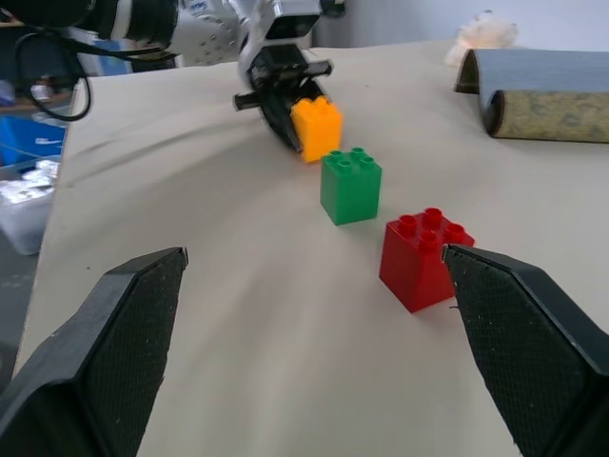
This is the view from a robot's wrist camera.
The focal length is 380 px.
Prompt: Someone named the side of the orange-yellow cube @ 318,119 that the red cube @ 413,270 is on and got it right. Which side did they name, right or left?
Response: right

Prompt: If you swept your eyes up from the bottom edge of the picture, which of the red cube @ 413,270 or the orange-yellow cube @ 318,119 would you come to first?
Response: the red cube

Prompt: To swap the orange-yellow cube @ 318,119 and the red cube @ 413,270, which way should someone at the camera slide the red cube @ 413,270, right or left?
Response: left

